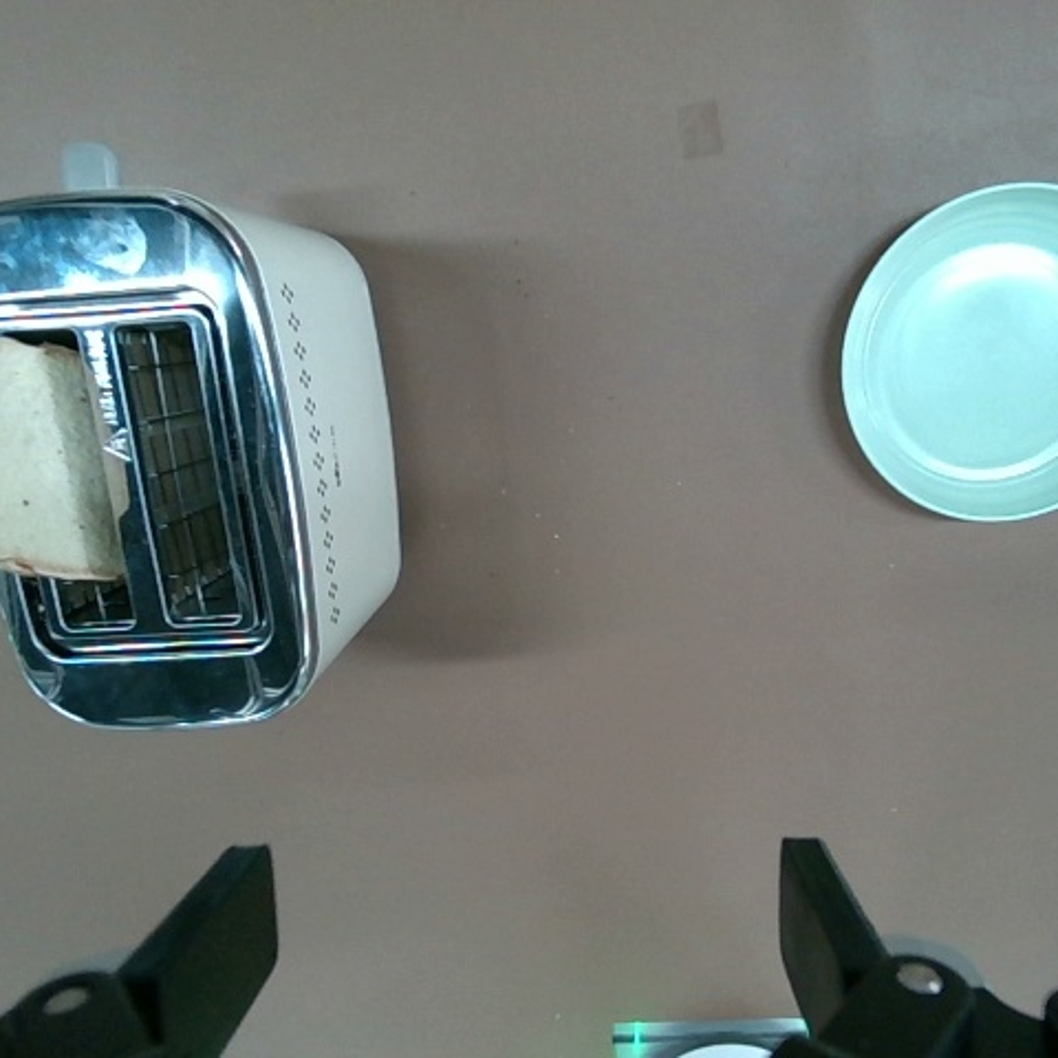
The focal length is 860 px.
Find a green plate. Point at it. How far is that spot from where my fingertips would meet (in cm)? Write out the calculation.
Where the fingertips would meet: at (533, 861), depth ≈ 16.4 cm
Green plate: at (1012, 336), depth ≈ 52.5 cm
Forward = object depth - fingertip depth = 52.5 - 16.4 = 36.1 cm
Right of the fingertips ≈ 27.4 cm
Down from the fingertips ≈ -18.7 cm
Straight-line distance = √(forward² + right² + down²) = √(36.1² + 27.4² + (-18.7)²) = 49.0 cm
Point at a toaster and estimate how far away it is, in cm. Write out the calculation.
Location: (219, 325)
Edge pixels: (134, 189), (211, 724)
Size in the image = √((211 - 134)² + (724 - 189)²) = 541 px
Physical size ≈ 24.5 cm
Distance = focal length × physical size / size in the image = 860 × 24.5 / 541 = 38.9 cm
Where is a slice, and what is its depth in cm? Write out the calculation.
Location: (9, 468)
Edge pixels: (17, 342), (17, 571)
Size in the image = 571 - 342 = 229 px
Physical size ≈ 9.9 cm
Distance = focal length × physical size / size in the image = 860 × 9.9 / 229 = 37.2 cm
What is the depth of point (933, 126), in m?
0.501
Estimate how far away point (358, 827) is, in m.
0.637
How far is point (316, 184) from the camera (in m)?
0.524
